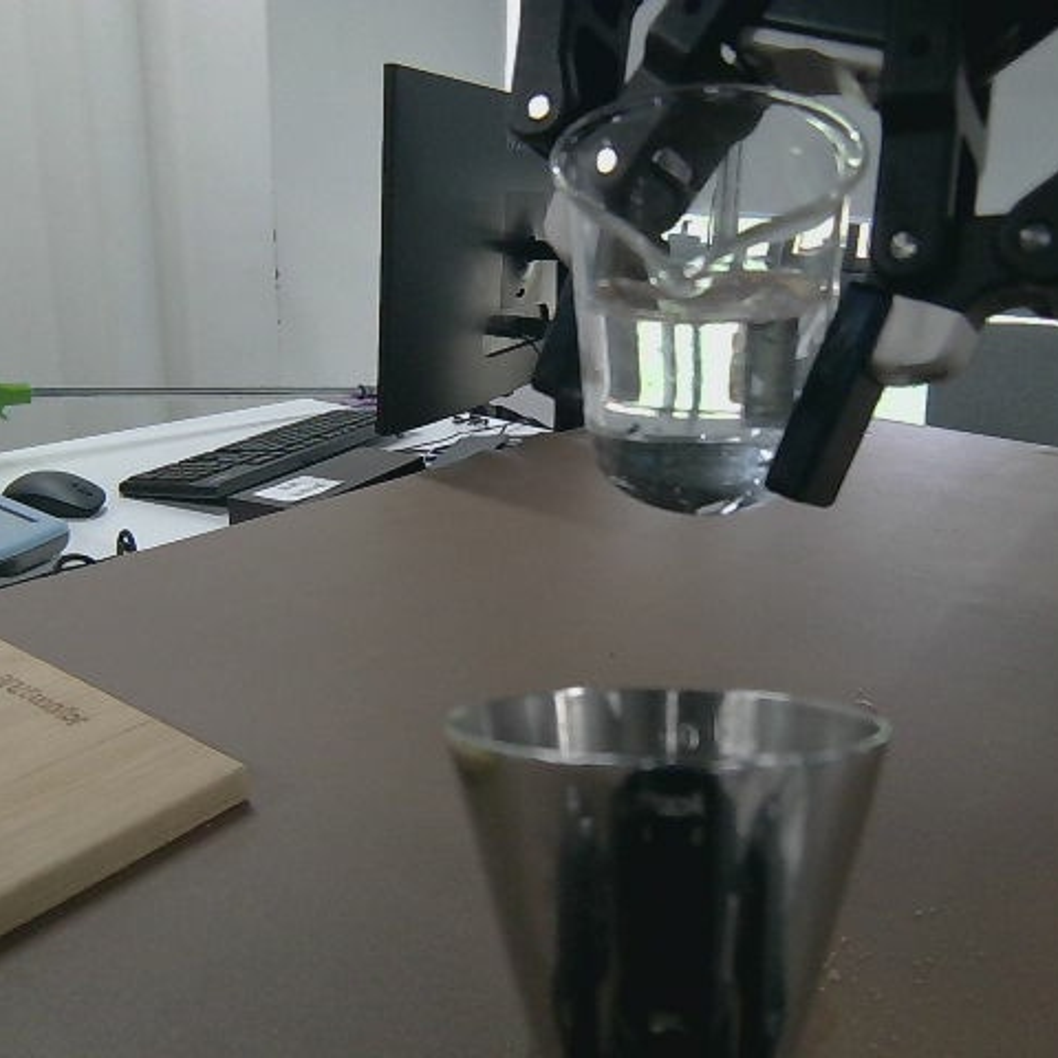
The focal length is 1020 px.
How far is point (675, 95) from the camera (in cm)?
15.9
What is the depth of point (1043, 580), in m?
0.741
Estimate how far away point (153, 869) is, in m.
0.394
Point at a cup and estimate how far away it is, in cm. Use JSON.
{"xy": [666, 869], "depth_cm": 12.5}
